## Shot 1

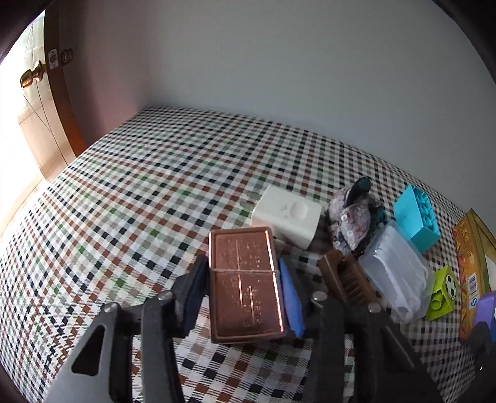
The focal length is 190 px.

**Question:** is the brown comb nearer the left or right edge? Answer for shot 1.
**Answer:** right

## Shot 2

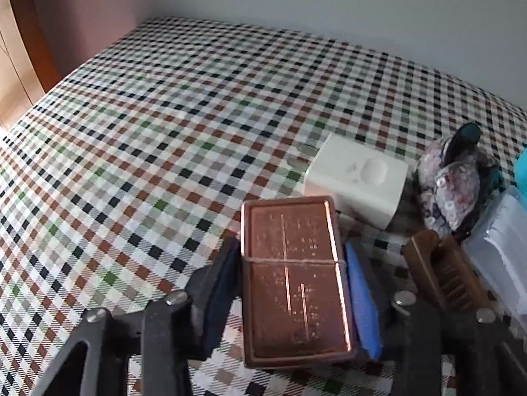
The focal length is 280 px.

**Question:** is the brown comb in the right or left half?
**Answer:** right

